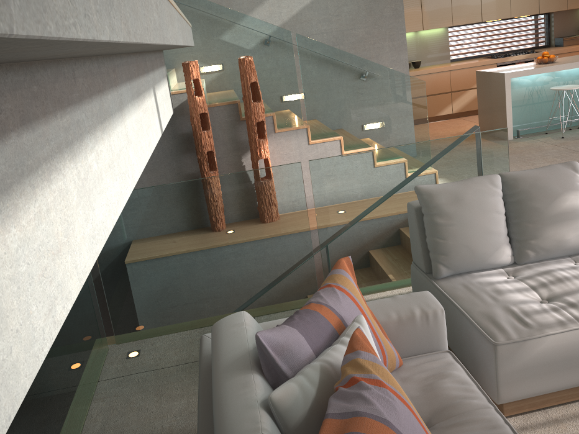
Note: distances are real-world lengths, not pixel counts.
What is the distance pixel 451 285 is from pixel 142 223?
1.83 m

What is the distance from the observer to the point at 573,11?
959 cm

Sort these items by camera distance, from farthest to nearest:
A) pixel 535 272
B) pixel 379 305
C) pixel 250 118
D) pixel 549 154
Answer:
pixel 549 154
pixel 250 118
pixel 535 272
pixel 379 305

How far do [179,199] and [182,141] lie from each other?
2.04 meters

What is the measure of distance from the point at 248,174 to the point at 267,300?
0.86 m

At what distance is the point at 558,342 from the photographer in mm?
2370

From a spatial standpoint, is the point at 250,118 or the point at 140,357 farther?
the point at 250,118

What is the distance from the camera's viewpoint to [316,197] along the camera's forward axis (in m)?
3.49

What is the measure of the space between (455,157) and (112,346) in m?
2.50

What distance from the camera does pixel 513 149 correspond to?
6776 millimetres

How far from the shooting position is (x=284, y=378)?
176 centimetres

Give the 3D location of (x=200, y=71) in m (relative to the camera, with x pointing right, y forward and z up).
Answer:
(-0.86, 5.18, 1.40)

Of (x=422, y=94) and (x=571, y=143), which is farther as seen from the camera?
(x=571, y=143)

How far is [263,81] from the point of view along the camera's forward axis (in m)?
5.29

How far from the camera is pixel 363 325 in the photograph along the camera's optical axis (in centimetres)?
194

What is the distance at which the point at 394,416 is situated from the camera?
1.43m

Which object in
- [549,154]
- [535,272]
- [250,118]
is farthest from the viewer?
[549,154]

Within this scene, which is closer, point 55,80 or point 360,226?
point 55,80

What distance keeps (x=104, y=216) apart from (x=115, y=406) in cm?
159

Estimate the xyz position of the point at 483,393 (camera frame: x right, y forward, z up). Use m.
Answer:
(0.71, 2.08, -0.64)

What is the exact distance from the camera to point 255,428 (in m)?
1.51

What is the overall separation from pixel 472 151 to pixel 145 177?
3145 millimetres

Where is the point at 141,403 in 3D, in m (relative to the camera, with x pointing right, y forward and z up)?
(-0.77, 2.97, -0.97)
